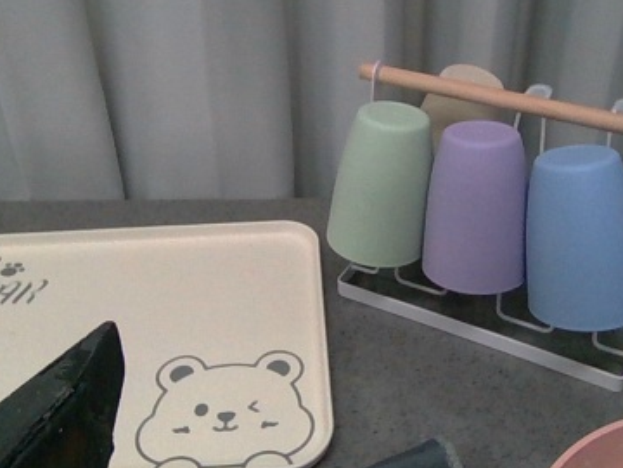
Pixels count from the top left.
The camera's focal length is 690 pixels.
| fingertip approach distance the purple cup at (x=480, y=169) (metres) | 0.315 |
| fingertips to the green cup at (x=379, y=195) along approach axis (metres) | 0.338 |
| forward gap from fingertips along the gripper's axis to the blue cup at (x=587, y=271) (metres) | 0.265 |
| L/R of the purple cup at (x=480, y=169) w.r.t. gripper | right |
| the blue cup at (x=587, y=271) left-right offset from the fingertips (metres; use signs: + is right) | +0.146 |
